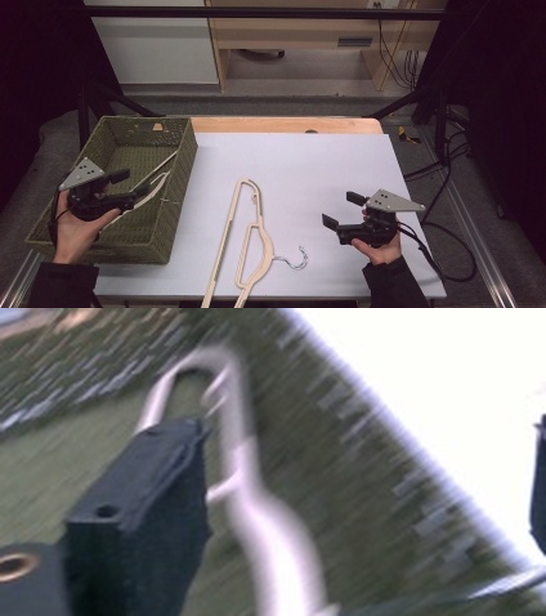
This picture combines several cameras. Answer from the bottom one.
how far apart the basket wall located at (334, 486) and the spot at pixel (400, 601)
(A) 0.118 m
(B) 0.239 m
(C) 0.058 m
(C)
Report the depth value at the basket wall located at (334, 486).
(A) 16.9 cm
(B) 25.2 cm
(B)
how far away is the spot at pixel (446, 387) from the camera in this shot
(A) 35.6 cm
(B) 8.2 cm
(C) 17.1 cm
(A)
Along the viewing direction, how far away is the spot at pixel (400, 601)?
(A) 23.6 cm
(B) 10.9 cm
(A)
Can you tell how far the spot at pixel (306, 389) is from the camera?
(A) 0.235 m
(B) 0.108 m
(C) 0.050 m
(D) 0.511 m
(A)
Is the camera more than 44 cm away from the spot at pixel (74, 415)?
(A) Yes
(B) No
(B)
